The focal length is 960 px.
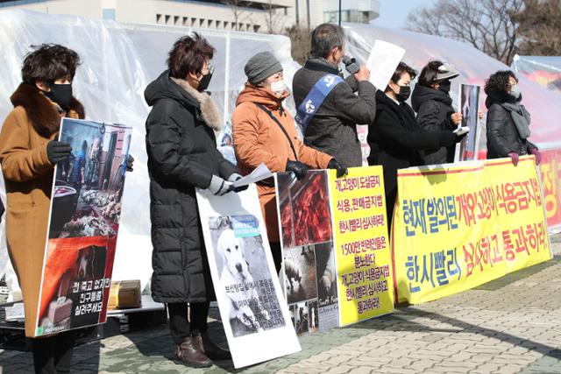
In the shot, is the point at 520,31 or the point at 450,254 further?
the point at 520,31

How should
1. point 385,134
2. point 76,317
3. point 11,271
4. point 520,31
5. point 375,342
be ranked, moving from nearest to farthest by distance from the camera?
point 76,317
point 375,342
point 385,134
point 11,271
point 520,31

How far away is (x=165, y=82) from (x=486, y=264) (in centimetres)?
443

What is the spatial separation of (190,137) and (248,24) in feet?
238

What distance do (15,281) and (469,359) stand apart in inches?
193

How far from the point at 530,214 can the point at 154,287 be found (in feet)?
18.7

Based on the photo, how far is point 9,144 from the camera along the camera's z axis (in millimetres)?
4844

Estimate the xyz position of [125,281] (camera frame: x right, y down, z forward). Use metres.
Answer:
(-1.20, 0.73, 7.44)

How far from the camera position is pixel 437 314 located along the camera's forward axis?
7328mm

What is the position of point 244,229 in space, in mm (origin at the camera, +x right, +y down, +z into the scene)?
(-217, 257, 5855)

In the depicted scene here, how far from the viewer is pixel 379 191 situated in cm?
740

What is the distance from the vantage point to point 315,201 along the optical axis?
6688 mm

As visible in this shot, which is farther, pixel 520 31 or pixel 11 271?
pixel 520 31

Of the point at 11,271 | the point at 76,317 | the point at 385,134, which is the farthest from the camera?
the point at 11,271

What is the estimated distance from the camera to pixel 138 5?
2901 inches

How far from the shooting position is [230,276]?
18.6 ft

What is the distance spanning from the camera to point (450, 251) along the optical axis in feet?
27.5

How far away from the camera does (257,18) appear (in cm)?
7919

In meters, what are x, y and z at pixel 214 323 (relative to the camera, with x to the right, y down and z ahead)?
(-0.50, 1.03, 7.22)

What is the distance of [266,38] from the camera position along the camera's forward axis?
1416cm

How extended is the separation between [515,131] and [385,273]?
151 inches

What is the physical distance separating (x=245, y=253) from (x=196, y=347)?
0.64 m
